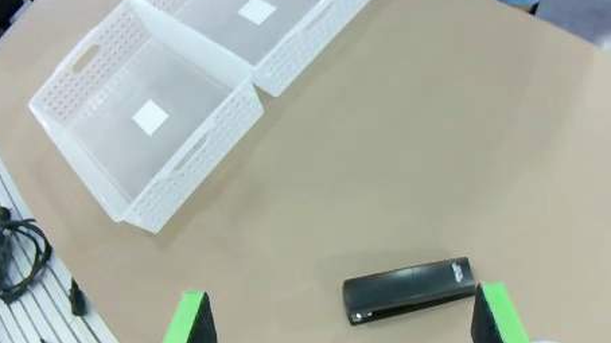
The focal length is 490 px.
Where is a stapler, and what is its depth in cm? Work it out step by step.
Pixel: (411, 289)
Edges: (343, 304), (471, 272)
Apparent size = sqrt((471 - 343)^2 + (304 - 272)^2) = 132 px
Physical size: about 11.4 cm
Distance = focal length * physical size / apparent size = 490 * 11.4 / 132 = 42.3 cm
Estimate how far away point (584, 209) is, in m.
0.433
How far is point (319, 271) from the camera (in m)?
0.471
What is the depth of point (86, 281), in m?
0.528
